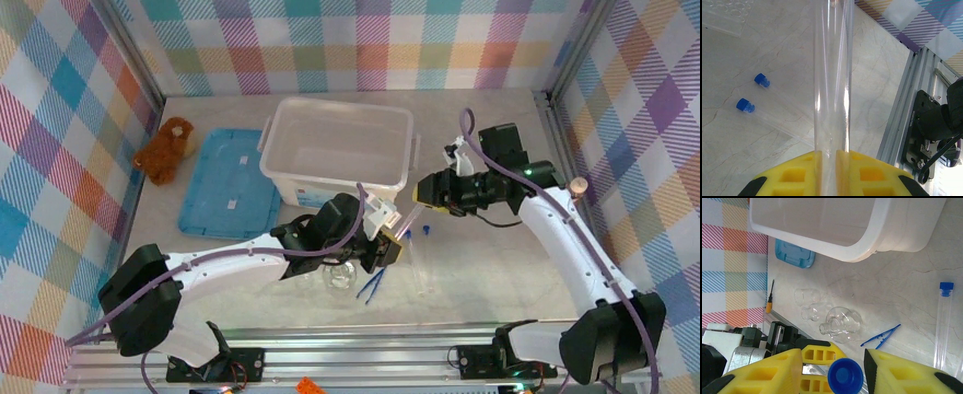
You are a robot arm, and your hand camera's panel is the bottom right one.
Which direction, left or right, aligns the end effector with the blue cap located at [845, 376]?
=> Right, as far as I can tell.
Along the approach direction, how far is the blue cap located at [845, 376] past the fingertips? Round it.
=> Approximately 0.03 m.
